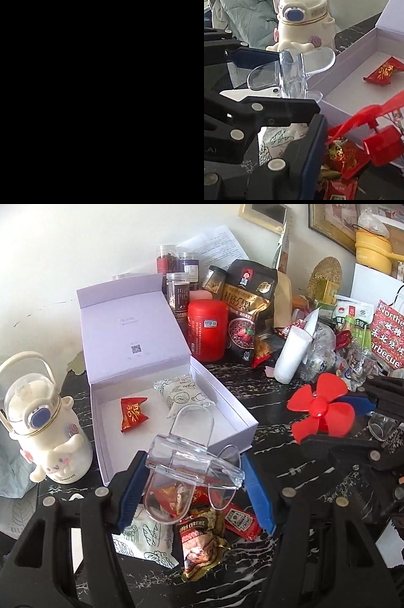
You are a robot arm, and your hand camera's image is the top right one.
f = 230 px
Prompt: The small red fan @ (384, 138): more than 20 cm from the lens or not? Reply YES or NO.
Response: NO.

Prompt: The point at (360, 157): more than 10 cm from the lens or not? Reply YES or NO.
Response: YES.

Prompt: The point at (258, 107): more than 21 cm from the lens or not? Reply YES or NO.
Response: NO.

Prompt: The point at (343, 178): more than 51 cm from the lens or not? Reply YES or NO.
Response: NO.

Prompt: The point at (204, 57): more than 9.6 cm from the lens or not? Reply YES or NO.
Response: YES.

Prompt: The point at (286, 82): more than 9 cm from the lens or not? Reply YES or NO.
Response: YES.

